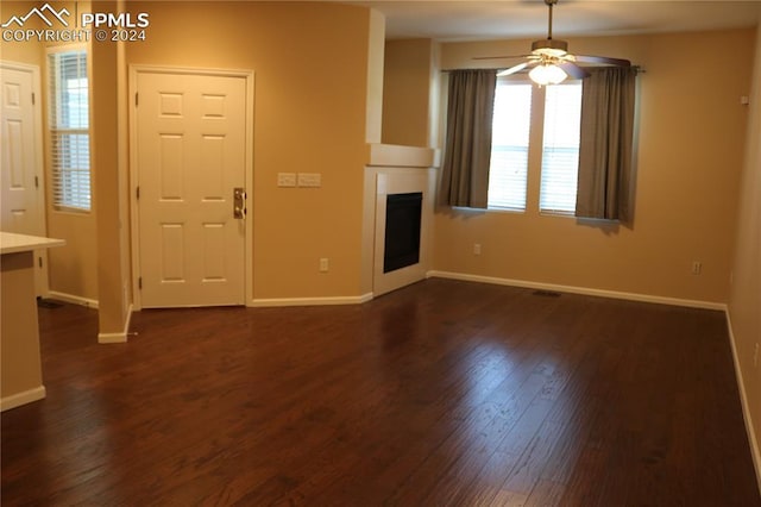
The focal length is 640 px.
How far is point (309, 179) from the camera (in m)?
5.80
